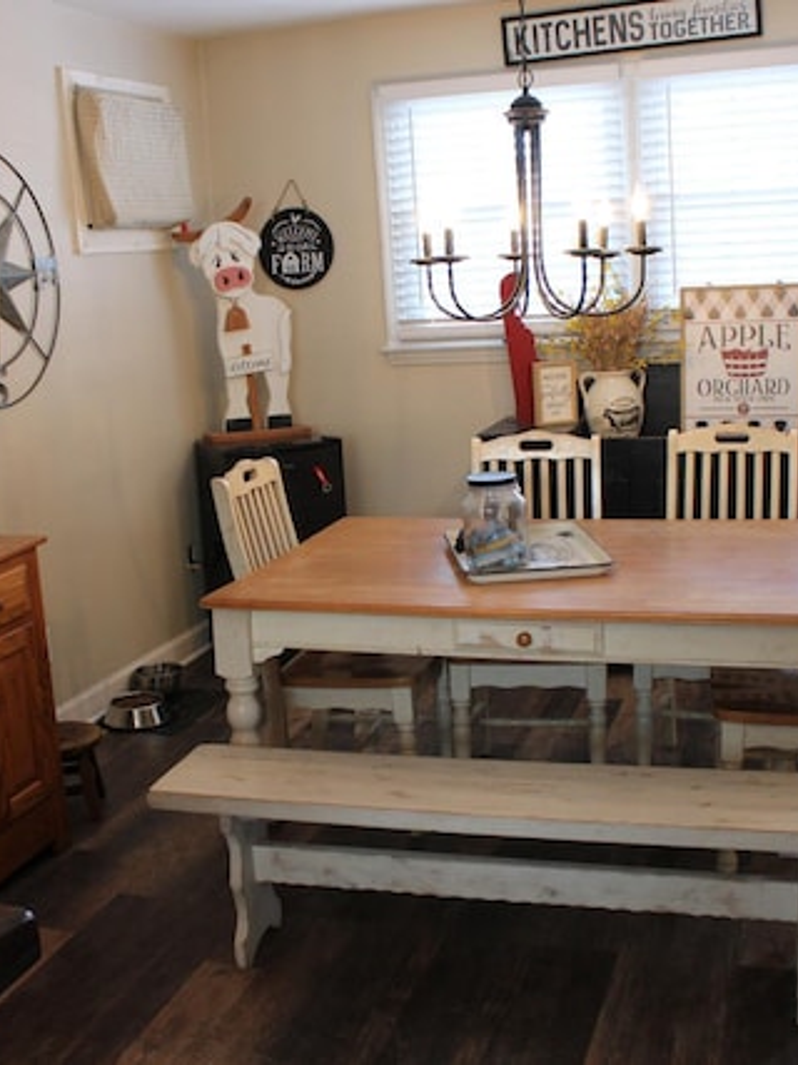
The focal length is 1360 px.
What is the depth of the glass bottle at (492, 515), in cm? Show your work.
Opposite edges: (492, 471), (492, 572)
Real span ≈ 23.6 cm
Apparent span = 572 - 471 = 101 px
Depth = focal length * real span / apparent span = 1360 * 23.6 / 101 = 317.8 cm
